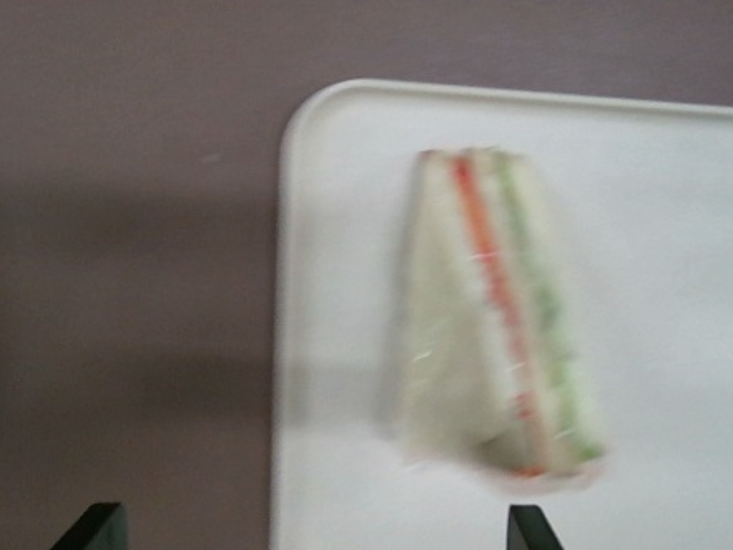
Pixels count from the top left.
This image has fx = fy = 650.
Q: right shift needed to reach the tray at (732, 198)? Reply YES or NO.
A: YES
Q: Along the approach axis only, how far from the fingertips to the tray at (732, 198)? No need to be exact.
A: It's 0.16 meters.
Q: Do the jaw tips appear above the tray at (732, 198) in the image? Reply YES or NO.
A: NO.
